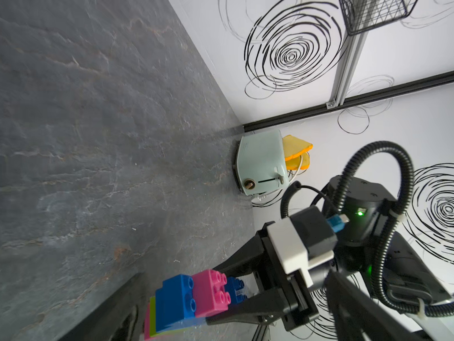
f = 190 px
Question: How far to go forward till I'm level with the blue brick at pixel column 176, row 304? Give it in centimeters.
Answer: Estimated 3.2 cm.

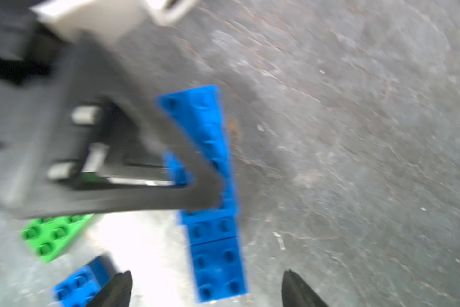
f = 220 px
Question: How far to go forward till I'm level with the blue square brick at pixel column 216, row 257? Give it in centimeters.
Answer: Estimated 2.2 cm.

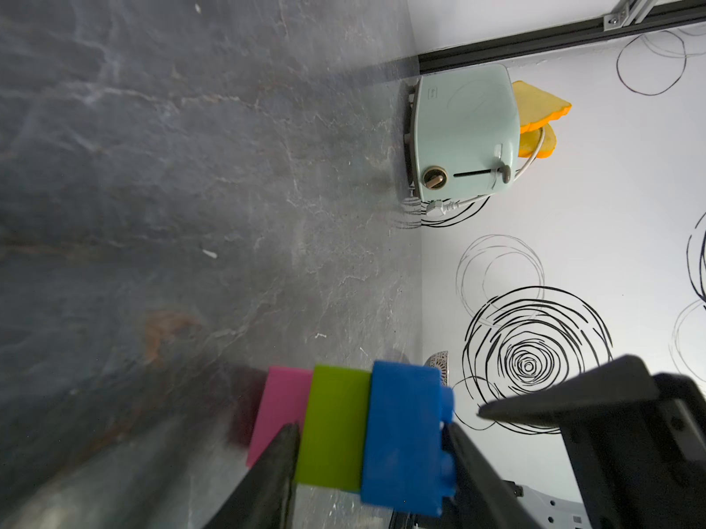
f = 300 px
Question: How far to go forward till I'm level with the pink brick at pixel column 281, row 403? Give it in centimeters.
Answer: Estimated 1.1 cm.

